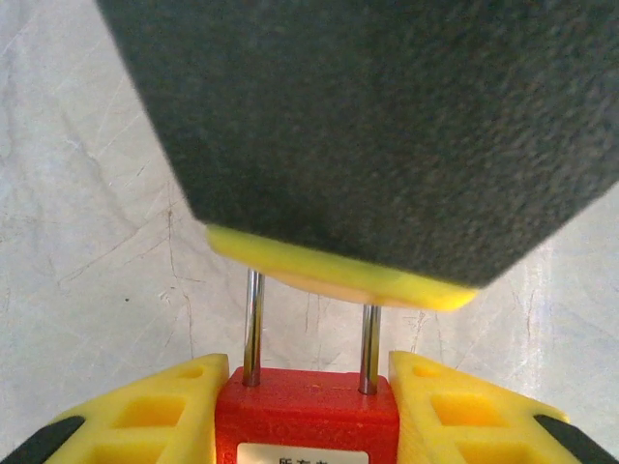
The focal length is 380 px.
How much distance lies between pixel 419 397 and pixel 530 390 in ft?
0.329

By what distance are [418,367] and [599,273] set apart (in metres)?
0.106

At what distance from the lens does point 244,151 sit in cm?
4.1

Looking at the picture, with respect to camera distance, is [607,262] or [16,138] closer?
[607,262]

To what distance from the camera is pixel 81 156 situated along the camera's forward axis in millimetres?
167

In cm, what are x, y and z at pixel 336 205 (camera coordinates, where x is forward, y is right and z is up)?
(4.2, 0.4, 0.3)

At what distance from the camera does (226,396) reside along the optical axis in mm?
78

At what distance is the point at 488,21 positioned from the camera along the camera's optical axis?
0.097ft

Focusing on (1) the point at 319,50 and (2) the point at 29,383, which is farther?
(2) the point at 29,383

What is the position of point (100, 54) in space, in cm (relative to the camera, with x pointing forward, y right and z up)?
(17.1, -9.3, 8.1)

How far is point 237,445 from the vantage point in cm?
7.6

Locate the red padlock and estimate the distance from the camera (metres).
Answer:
(308, 419), 0.075 metres

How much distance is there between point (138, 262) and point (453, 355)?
0.133 metres

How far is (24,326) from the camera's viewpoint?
16.4 cm

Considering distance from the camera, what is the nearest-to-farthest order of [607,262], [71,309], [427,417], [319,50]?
[319,50] → [427,417] → [607,262] → [71,309]

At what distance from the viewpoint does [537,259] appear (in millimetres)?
145

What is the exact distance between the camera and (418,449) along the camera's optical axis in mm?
62

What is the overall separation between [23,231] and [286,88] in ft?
0.593
